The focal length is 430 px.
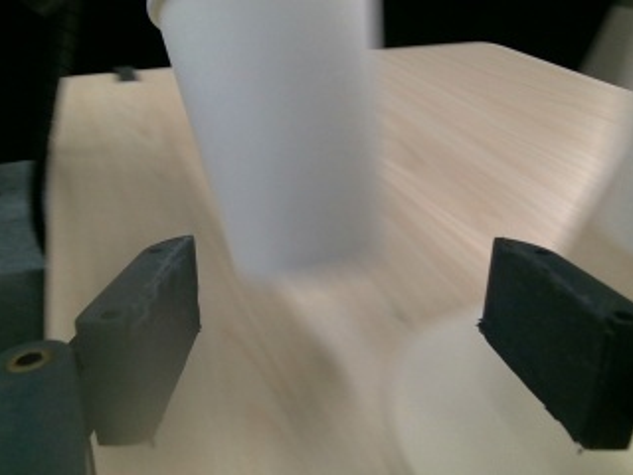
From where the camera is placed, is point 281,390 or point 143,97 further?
point 143,97

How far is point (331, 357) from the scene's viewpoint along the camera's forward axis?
0.631 feet

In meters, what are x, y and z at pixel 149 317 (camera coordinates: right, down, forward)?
(-0.028, 0.013, 0.071)

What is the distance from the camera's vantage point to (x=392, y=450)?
0.524 ft

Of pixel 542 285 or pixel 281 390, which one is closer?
pixel 542 285

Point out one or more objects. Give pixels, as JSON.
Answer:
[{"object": "cup", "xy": [281, 129]}]

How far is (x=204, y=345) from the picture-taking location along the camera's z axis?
191mm

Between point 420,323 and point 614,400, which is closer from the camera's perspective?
point 614,400

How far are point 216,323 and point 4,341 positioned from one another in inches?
6.00

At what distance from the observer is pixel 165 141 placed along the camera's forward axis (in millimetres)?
340

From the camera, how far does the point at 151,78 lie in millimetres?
447

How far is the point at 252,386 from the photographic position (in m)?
0.177

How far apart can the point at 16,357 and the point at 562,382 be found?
0.286ft

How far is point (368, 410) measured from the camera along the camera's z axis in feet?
0.565

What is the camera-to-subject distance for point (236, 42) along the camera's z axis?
11.5cm

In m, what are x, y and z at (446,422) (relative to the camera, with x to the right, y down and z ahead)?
(0.050, 0.072, 0.167)

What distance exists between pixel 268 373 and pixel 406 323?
0.072 m

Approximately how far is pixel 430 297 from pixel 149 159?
224mm
